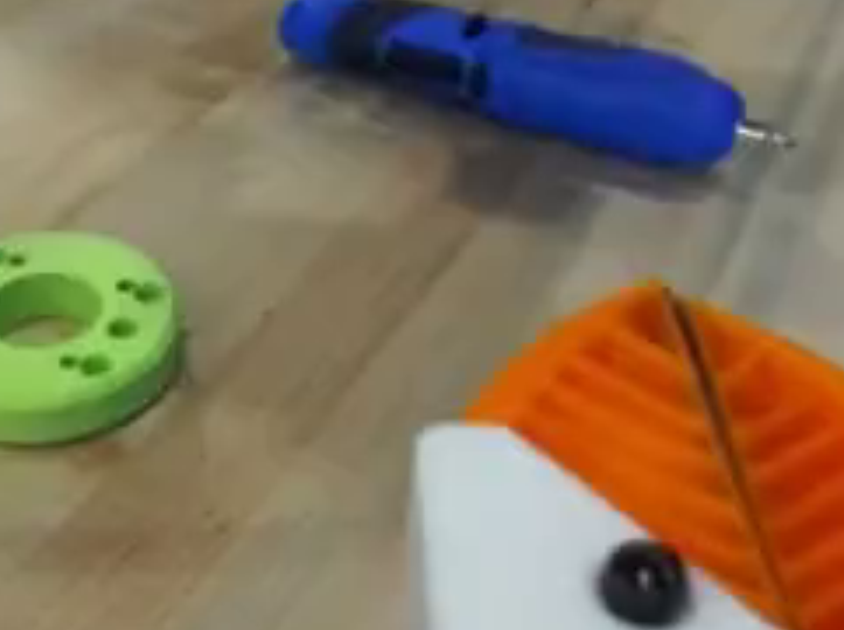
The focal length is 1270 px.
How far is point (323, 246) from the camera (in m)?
0.481
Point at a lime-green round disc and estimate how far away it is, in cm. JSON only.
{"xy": [43, 313], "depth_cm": 43.3}
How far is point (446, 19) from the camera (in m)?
0.552
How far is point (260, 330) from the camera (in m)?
0.440
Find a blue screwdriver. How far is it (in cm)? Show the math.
Position in the image: (614, 96)
Opposite edges: (282, 14), (791, 141)
Size in the image = √((791 − 282)² + (141 − 14)²) = 525 px
True size ≈ 22.9 cm
Distance from the camera = focal length × true size / size in the image = 1270 × 22.9 / 525 = 55.4 cm
